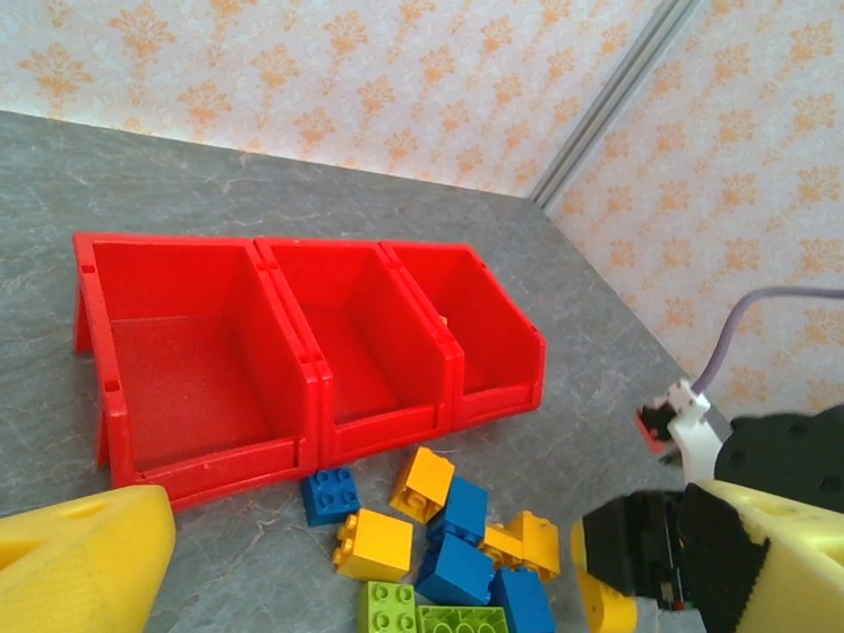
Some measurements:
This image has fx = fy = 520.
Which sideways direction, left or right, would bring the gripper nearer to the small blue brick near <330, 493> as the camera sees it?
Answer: left
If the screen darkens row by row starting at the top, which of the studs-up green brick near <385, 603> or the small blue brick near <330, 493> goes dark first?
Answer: the small blue brick
